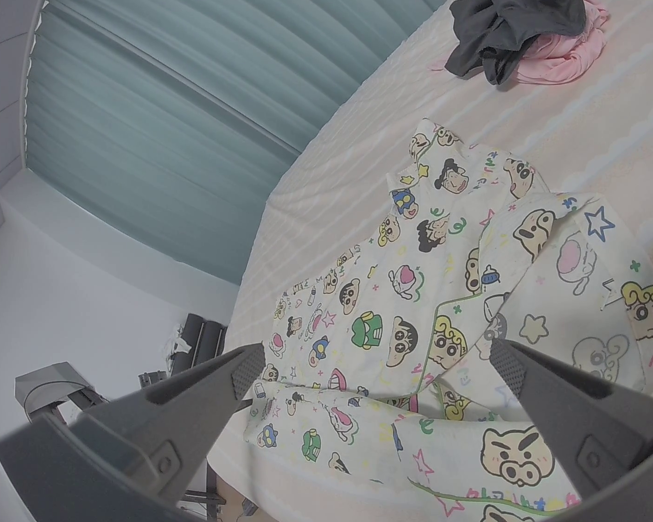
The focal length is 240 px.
If you measured from the camera, how much farther would the point at (x=330, y=89) be than the point at (x=394, y=407)? Reply in plain English.

Approximately 96.8cm.

Which one is closer to the lens, the point at (x=378, y=325) or the point at (x=443, y=83), in this image? Reply in plain English.

The point at (x=378, y=325) is nearer.

Tell me the distance between the camera and the point at (x=456, y=188). Reply in plain English.

The point at (x=456, y=188) sits about 24.9cm away.

i need the depth for the point at (x=479, y=380)
Reply in plain English.

Its depth is about 16.9cm.

How far is the point at (x=443, y=83) from the point at (x=394, y=407)? Reply in plain English.

I'd say 55.7cm.

